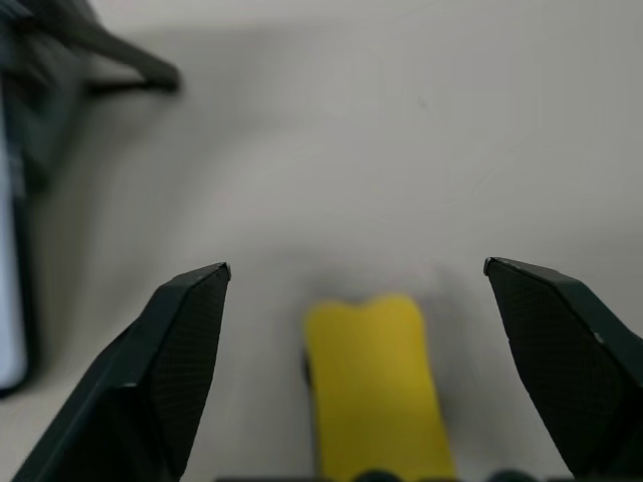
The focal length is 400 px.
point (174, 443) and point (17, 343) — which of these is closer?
point (174, 443)

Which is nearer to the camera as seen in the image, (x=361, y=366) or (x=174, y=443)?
(x=174, y=443)

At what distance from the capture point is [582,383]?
0.067 meters

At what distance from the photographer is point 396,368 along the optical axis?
10.9cm

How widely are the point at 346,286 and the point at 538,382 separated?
67mm

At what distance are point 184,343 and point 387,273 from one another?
3.25 inches

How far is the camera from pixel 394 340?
0.112 m

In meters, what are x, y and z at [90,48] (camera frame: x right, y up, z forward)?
(-0.079, 0.067, 0.137)

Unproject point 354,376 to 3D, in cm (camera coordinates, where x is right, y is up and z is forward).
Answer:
(1.0, -3.7, 10.8)

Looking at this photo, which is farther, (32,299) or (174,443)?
(32,299)

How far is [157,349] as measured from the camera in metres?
0.062

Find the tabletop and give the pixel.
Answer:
(421,130)

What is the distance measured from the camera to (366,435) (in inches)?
3.98

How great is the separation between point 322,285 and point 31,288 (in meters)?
0.088

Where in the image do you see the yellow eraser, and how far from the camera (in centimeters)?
(376,387), 10.7 centimeters

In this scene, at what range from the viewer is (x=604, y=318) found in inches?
2.65

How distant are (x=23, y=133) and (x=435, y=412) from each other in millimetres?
153

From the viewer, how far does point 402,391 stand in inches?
4.19

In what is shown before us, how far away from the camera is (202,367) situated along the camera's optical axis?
0.082 m
